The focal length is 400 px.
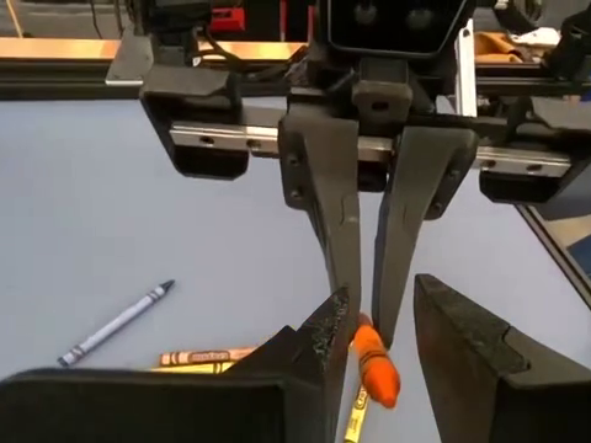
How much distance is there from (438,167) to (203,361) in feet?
0.712

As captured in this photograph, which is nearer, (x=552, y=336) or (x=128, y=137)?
(x=552, y=336)

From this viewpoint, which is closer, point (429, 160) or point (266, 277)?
point (429, 160)

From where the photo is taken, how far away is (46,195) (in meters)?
0.397

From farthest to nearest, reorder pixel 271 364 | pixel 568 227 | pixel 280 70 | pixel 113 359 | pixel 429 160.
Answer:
pixel 568 227 → pixel 280 70 → pixel 113 359 → pixel 429 160 → pixel 271 364

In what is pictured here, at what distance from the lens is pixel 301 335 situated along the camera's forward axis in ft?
0.227

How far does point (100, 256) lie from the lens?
1.148 feet

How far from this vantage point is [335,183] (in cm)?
14.7

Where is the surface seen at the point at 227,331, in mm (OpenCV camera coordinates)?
(-50, 83, 304)

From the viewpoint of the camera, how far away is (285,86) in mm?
548

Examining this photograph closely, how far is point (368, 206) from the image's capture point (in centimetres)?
40.8

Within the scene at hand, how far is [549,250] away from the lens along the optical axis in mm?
374

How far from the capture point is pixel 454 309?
79mm

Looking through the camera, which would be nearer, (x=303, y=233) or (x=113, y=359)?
(x=113, y=359)

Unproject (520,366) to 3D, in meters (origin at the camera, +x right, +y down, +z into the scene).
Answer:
(0.034, 0.022, 0.057)

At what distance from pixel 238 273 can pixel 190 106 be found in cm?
20.1

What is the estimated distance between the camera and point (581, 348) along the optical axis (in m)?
0.301

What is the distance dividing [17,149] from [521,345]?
507mm

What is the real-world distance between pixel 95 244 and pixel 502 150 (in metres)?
0.328

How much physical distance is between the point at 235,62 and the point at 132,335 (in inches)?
16.55

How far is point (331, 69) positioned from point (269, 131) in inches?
1.44

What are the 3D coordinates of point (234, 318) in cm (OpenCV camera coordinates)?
(-4.6, 7.5, 31.3)

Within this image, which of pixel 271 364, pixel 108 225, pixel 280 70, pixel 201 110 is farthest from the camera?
pixel 280 70
